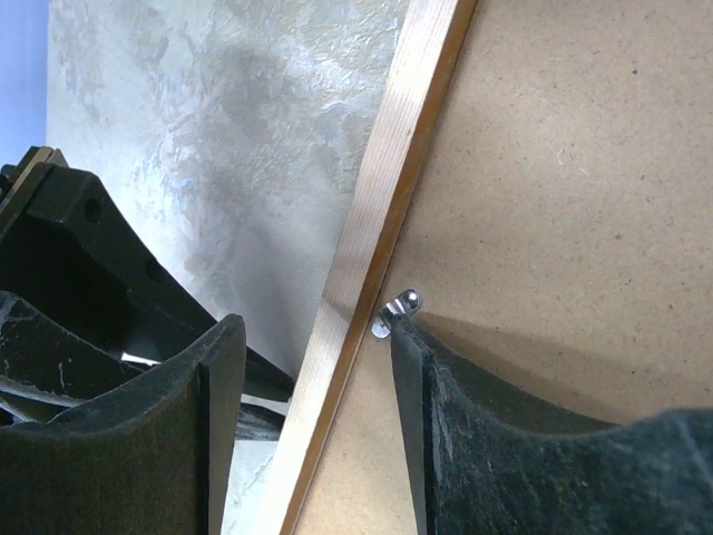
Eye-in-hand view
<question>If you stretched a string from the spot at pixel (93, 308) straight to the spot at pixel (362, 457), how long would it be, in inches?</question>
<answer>4.3 inches</answer>
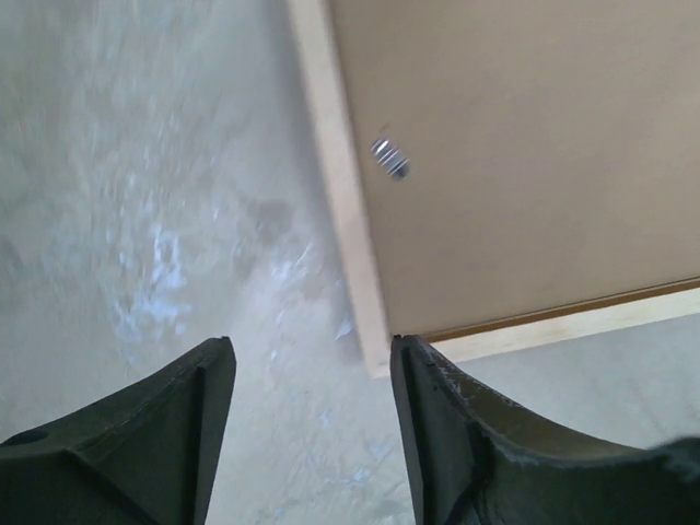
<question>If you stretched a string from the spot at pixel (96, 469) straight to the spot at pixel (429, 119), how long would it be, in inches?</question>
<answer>7.9 inches</answer>
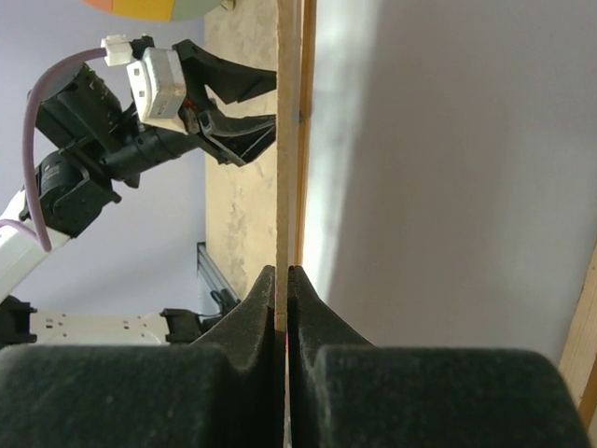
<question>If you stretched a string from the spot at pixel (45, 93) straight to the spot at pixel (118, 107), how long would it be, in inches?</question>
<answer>2.4 inches</answer>
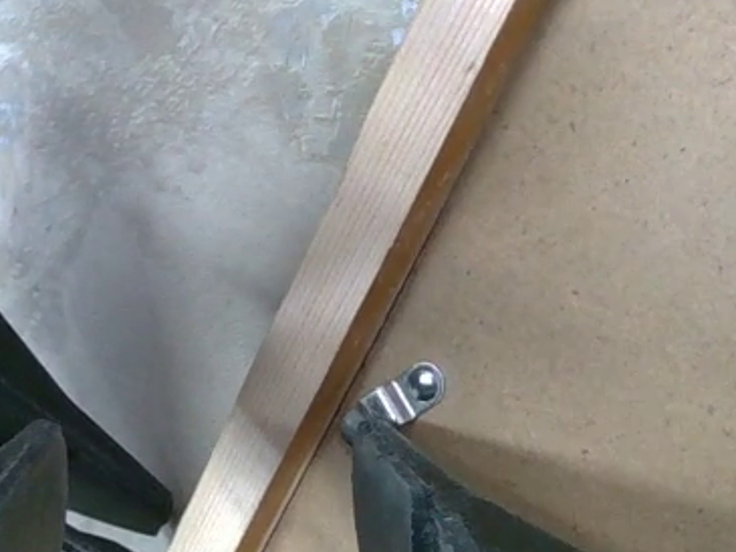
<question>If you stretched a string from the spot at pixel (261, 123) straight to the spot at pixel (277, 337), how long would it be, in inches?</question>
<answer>2.0 inches</answer>
